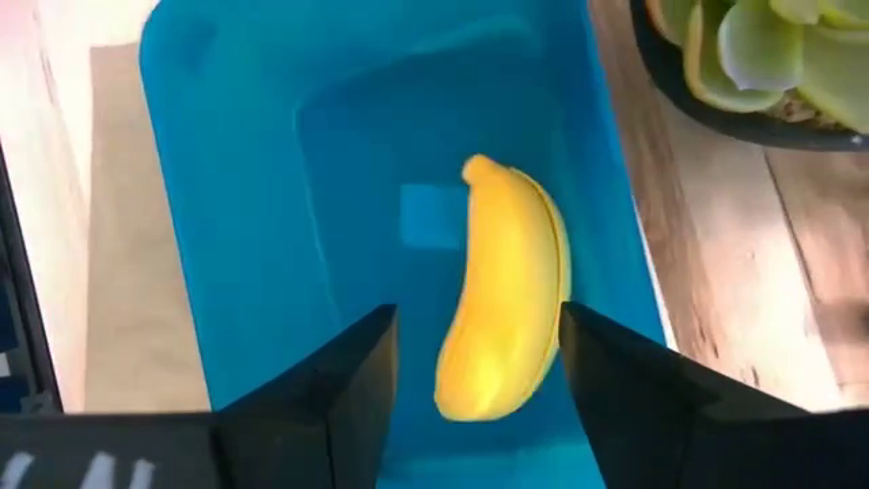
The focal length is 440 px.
From the camera's viewpoint, should the blue tupperware be moved left or right to close the sideways gap to the yellow banana?
Answer: right
If the picture were gradually cropped from its left side, which of the blue tupperware or the yellow banana would survive longer?
Answer: the yellow banana
If rows were numbered upward starting from the bottom edge, which of the yellow banana or the blue tupperware would be in a lower-numbered row?
Answer: the yellow banana
